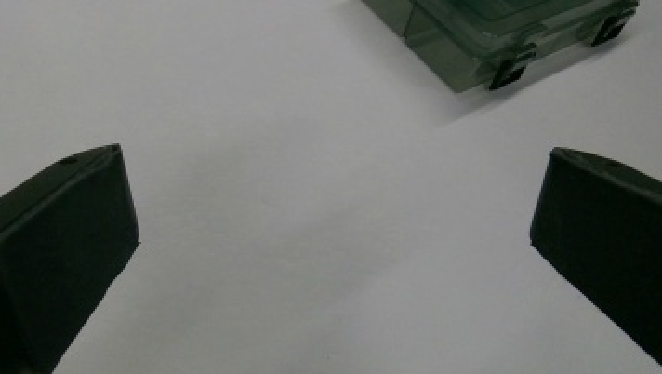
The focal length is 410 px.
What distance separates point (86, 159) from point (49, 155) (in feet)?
0.57

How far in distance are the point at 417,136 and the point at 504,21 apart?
0.09 metres

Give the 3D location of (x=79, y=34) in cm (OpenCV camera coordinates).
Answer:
(-17.2, -10.4, 26.7)

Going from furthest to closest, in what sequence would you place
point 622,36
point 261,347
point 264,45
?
point 622,36 > point 264,45 > point 261,347

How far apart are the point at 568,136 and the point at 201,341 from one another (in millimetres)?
265

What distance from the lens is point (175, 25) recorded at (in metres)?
0.29

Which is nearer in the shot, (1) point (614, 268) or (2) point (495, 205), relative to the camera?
(1) point (614, 268)

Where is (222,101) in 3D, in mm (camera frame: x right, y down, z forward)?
(-69, -54, 255)

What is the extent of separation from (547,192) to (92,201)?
0.306ft

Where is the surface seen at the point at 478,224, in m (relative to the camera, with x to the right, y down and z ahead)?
(0.084, 0.021, 0.234)

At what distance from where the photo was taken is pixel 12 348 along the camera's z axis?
0.191 ft

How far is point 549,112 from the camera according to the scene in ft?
0.96

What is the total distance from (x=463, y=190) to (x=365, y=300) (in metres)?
0.09

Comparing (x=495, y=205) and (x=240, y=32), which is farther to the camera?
(x=240, y=32)

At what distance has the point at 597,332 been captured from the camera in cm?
21.0

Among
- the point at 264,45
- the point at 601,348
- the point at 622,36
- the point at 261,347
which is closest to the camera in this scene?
the point at 261,347

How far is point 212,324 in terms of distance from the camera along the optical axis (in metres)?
0.18

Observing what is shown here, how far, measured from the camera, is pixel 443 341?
194 mm

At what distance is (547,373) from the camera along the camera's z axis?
0.19 m

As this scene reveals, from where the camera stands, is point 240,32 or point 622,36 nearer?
point 240,32

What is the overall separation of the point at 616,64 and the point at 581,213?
0.33 meters

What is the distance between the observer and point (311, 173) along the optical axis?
0.23 meters

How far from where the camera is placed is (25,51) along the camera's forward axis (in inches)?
9.89
